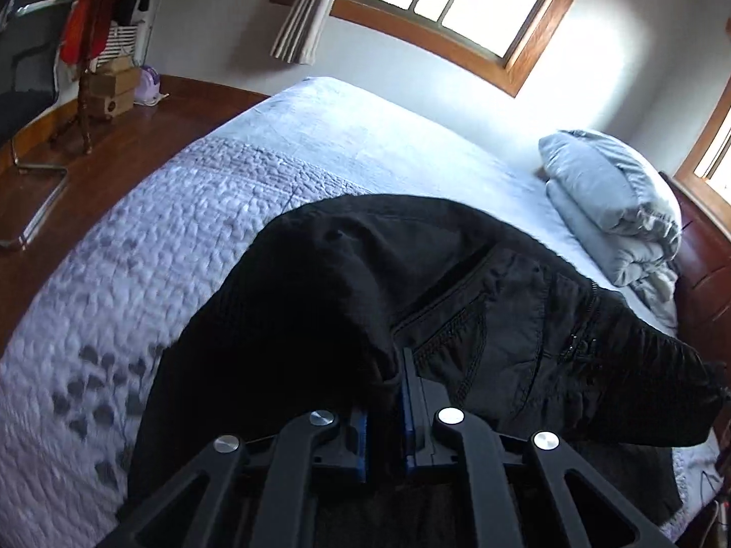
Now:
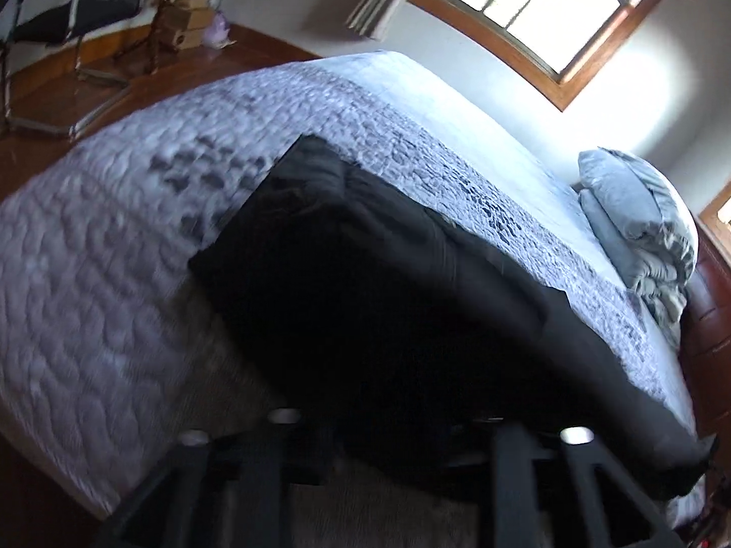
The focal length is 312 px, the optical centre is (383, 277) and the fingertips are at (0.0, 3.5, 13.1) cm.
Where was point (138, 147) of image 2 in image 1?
[39, 380]
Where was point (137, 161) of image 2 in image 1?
[44, 402]
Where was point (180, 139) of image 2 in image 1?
[68, 357]
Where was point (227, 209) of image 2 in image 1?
[124, 447]
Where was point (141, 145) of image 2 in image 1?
[41, 376]
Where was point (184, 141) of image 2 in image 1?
[72, 359]
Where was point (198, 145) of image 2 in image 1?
[84, 363]
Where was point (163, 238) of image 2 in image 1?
[91, 487]
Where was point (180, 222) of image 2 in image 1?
[95, 470]
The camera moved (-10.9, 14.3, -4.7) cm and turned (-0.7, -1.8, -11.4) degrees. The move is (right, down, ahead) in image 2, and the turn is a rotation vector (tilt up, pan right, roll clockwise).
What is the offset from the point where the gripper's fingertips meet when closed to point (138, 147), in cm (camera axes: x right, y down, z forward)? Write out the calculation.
Same point in image 1: (39, 380)
Lens distortion: too large to triangulate
Estimated depth ≈ 18.9 cm
Right of the camera ≈ -21.2 cm
Down from the camera ≈ -11.3 cm
Offset = (right, down, depth) - fingertips = (-21.2, -11.3, 18.9) - (0.0, 3.5, 13.1) = (-21.2, -14.8, 5.8) cm
If I closed now, would that point be between the fingertips? no
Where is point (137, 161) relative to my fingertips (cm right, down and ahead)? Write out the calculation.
Same point in image 1: (44, 402)
Lens distortion: too large to triangulate
Estimated depth ≈ 18.1 cm
Right of the camera ≈ -20.1 cm
Down from the camera ≈ -9.4 cm
Offset = (right, down, depth) - fingertips = (-20.1, -9.4, 18.1) - (0.0, 3.5, 13.1) = (-20.1, -12.9, 5.0) cm
If I closed now, would that point be between the fingertips? no
